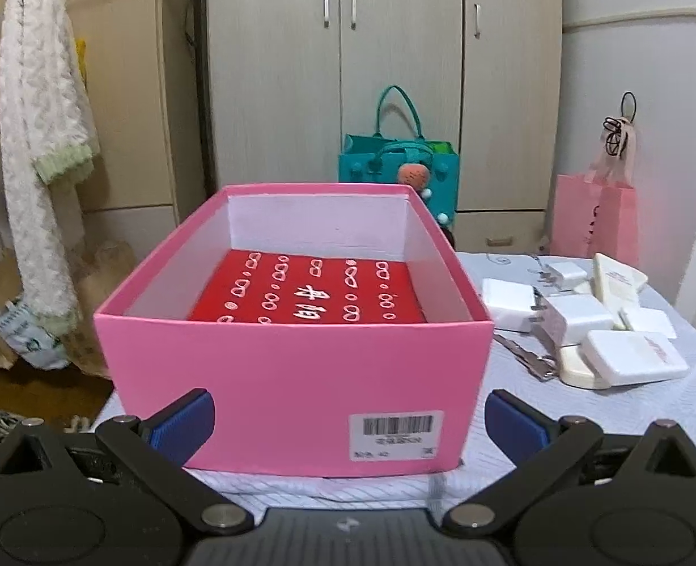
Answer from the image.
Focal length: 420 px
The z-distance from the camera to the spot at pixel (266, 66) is one hundred two centimetres.
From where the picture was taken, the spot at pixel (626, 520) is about five centimetres away.
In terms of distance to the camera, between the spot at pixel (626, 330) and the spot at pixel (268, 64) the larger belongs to the spot at pixel (268, 64).
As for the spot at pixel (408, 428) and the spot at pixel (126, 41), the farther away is the spot at pixel (126, 41).
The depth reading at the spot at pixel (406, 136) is one hundred fifteen centimetres.
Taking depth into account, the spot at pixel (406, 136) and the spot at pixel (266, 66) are forty-four centimetres apart.
